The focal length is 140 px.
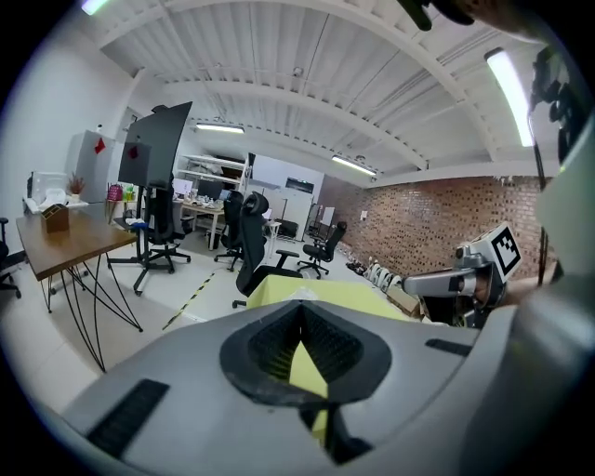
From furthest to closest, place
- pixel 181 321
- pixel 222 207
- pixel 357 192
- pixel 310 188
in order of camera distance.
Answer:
pixel 310 188 > pixel 357 192 > pixel 222 207 > pixel 181 321

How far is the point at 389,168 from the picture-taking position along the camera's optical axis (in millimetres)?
3268

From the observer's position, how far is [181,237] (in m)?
1.421

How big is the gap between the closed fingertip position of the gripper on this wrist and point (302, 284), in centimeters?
57.5

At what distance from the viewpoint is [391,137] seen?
6.558ft

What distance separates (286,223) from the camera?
452.6cm

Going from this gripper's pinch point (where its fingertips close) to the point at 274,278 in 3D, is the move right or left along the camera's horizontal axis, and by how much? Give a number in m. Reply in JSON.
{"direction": "left", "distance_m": 0.123}

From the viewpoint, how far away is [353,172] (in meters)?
3.915

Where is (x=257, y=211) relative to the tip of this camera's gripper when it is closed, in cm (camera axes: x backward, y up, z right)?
(-83.8, 19.4, -29.2)

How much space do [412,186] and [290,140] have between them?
3.120 metres

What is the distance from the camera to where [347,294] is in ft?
2.135

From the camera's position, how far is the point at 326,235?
5.816 metres

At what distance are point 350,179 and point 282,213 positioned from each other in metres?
2.508

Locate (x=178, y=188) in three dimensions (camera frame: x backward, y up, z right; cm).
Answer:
(-251.8, 98.2, -272.4)

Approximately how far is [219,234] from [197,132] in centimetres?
326.1

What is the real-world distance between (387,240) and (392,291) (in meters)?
1.396

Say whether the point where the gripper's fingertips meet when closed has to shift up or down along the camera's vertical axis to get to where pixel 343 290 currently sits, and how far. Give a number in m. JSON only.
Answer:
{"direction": "down", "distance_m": 0.255}

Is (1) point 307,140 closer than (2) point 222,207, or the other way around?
(2) point 222,207

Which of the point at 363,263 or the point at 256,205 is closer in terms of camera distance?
the point at 256,205

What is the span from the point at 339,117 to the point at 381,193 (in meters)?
2.513

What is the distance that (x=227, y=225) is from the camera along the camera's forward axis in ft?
6.366

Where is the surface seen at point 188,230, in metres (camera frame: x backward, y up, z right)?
(-1.568, 0.021, -1.452)

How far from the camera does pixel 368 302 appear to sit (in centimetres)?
60.4

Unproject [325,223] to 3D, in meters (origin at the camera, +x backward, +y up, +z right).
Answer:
(-5.924, 0.350, 1.157)

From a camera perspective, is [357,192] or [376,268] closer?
[376,268]

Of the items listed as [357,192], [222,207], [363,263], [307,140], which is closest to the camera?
[222,207]

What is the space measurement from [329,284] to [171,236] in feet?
5.759
